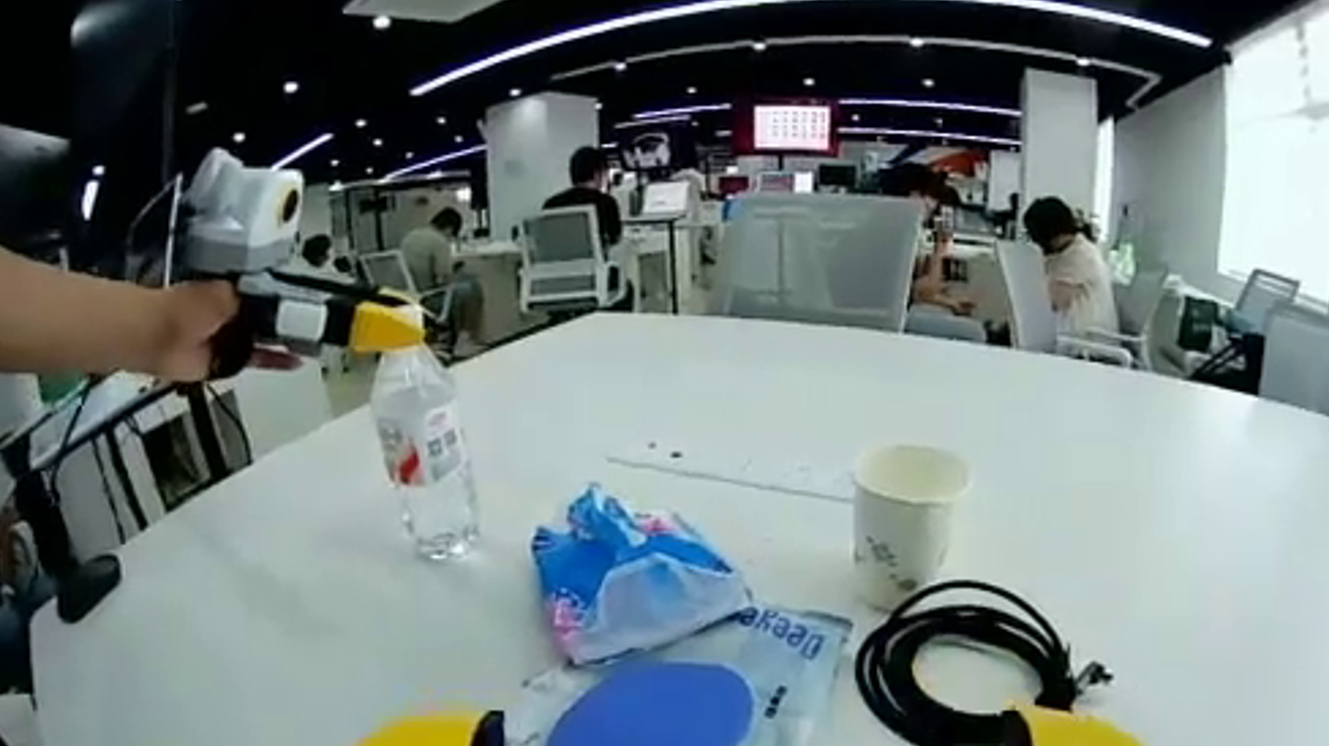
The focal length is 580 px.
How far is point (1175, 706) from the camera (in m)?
0.24
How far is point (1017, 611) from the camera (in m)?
0.33
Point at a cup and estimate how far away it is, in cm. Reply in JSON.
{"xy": [913, 488], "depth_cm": 33.0}
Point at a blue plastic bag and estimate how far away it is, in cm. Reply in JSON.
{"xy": [633, 584], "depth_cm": 28.2}
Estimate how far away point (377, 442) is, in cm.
58.4
